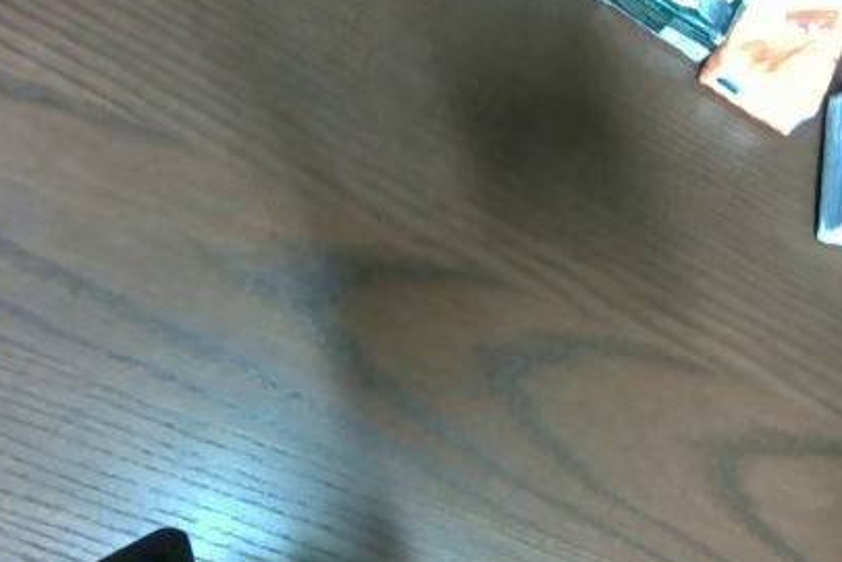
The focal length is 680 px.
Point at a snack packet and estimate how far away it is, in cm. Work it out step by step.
Position in the image: (772, 63)
Edges: (739, 10), (834, 66)
Apparent span = sqrt((834 - 739)^2 + (66 - 10)^2) = 110 px
True span: about 5.2 cm
Depth = focal length * true span / apparent span = 680 * 5.2 / 110 = 32.1 cm
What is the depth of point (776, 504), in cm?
31.5
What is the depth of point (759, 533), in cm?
31.2
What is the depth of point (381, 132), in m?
0.279
